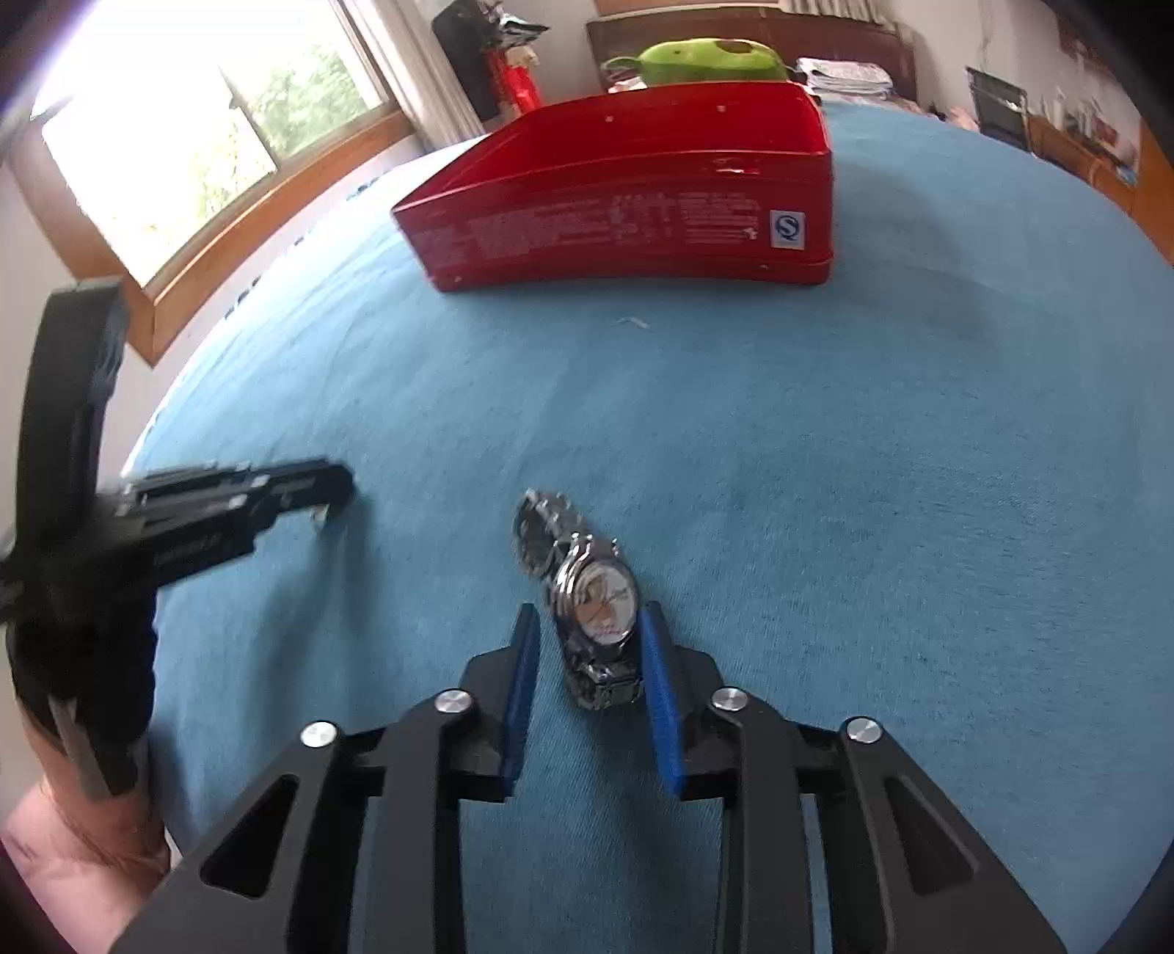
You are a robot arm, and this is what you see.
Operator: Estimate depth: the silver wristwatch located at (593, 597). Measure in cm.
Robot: 11.2cm
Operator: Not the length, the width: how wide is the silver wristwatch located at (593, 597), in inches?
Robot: 0.9in
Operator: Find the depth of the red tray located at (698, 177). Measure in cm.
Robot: 15.2cm
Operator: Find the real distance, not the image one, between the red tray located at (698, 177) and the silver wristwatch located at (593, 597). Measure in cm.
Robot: 17.4cm
